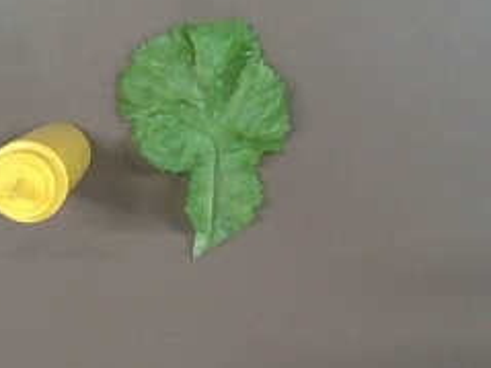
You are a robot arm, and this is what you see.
**Question:** Numbering them 1 and 2 from the left in this photo, which gets number 1, the yellow squeeze bottle at (33, 171) or the lettuce leaf?
[A] the yellow squeeze bottle
[B] the lettuce leaf
**Answer:** A

**Question:** Pushing the yellow squeeze bottle at (33, 171) in a straight line until it touches the lettuce leaf: which way does the yellow squeeze bottle at (33, 171) travel in the camera's view, right or left?
[A] left
[B] right
**Answer:** B

**Question:** Sweeping upward from the bottom border of the picture, would the lettuce leaf be reached before the yellow squeeze bottle at (33, 171)?
[A] no
[B] yes
**Answer:** A

**Question:** A graduated filter darkens the photo progressively toward its top edge. Which of the lettuce leaf or the yellow squeeze bottle at (33, 171) gets darkened more?
[A] the yellow squeeze bottle
[B] the lettuce leaf
**Answer:** B

